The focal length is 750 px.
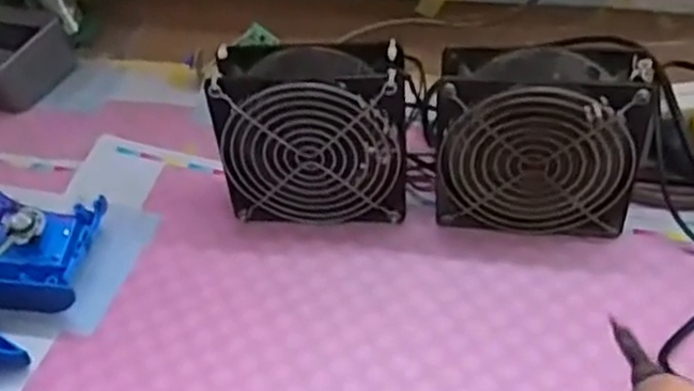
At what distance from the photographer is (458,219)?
1.653 ft

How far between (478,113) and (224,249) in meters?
0.193

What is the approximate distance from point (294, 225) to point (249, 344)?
0.331 feet

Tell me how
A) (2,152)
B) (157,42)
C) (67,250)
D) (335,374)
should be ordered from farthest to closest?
(157,42)
(2,152)
(67,250)
(335,374)

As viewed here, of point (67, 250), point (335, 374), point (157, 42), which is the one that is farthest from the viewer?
point (157, 42)

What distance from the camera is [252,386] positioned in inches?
16.76

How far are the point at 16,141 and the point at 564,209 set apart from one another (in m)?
0.433

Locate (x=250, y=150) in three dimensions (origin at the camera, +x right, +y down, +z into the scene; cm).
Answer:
(-6.1, -2.9, 48.0)

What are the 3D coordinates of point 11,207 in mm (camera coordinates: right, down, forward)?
(-221, 8, 489)

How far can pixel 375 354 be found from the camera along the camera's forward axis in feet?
1.442

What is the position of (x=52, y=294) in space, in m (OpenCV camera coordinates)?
(-0.178, 0.060, 0.450)

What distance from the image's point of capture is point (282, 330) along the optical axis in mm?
450

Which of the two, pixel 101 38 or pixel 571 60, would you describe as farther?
pixel 101 38

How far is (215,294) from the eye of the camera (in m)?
0.477

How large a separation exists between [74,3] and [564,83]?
49.9 cm

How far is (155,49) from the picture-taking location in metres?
0.686

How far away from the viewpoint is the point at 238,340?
44.7 cm

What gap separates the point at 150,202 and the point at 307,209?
0.407 feet

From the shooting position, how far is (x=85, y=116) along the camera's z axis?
25.07 inches

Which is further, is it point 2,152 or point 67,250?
point 2,152

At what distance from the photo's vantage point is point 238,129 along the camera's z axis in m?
0.471

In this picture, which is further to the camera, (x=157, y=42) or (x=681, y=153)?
(x=157, y=42)

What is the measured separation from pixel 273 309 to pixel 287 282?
23 mm
